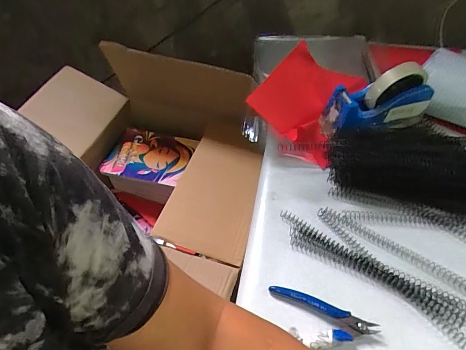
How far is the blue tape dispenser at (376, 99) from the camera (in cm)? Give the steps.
Endpoints: (319, 125), (430, 86)
Real size: about 18.5 cm
Size in pixels = sqrt((430 - 319)^2 + (125 - 86)^2) = 118 px
Focal length: about 310 px
Depth = focal length * real size / size in pixels = 310 * 18.5 / 118 = 48.6 cm
